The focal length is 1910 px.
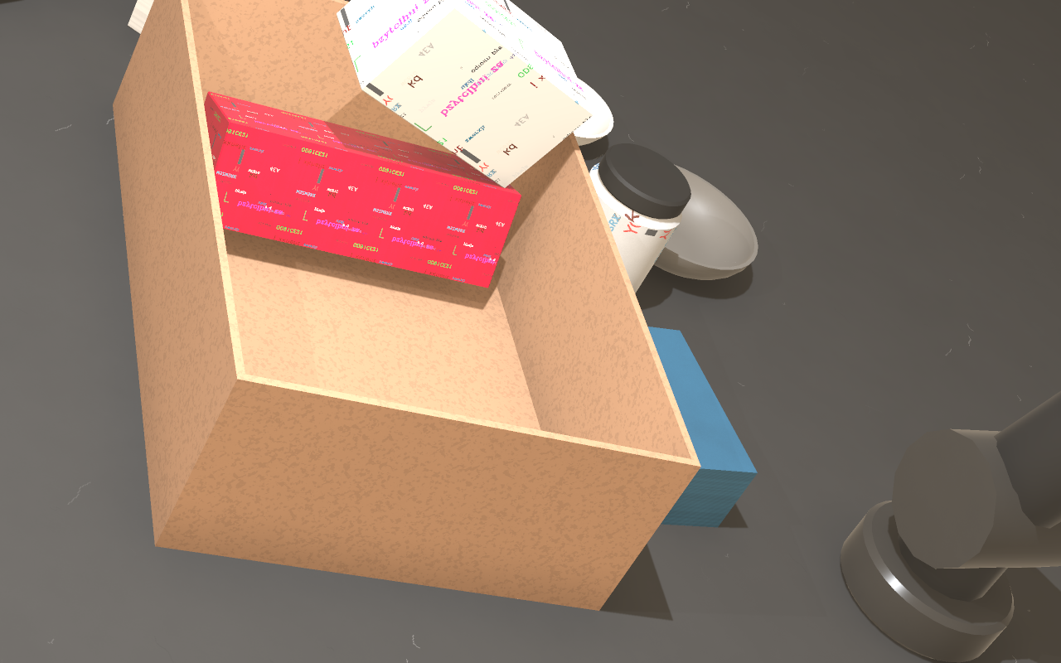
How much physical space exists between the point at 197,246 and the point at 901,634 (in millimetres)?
494

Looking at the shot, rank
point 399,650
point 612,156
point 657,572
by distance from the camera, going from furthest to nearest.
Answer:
point 612,156 > point 657,572 > point 399,650

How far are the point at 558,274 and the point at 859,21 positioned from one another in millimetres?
839

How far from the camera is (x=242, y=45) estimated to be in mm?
1217

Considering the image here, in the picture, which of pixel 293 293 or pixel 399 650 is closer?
pixel 399 650

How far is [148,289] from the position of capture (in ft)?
3.499

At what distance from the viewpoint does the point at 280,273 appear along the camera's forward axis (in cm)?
117.2

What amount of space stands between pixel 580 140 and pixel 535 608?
477 millimetres

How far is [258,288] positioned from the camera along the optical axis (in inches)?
45.33

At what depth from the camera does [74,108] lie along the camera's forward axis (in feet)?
3.970

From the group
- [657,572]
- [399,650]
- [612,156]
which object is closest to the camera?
[399,650]

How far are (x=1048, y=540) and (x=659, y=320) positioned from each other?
0.319 metres

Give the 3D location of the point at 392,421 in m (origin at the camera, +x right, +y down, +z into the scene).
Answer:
(-0.068, 0.044, 0.938)

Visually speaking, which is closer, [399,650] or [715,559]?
[399,650]

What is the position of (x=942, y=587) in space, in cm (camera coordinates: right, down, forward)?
(25.3, 15.8, 117.4)

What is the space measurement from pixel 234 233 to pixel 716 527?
350 mm

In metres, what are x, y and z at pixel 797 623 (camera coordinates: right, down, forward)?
(0.161, 0.176, 1.148)

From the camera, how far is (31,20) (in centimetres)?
126.2

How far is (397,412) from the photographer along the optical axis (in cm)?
93.4

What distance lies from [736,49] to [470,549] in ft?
2.750

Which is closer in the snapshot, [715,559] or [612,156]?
[715,559]

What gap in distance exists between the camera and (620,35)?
1647 millimetres

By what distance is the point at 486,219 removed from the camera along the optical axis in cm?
120.2
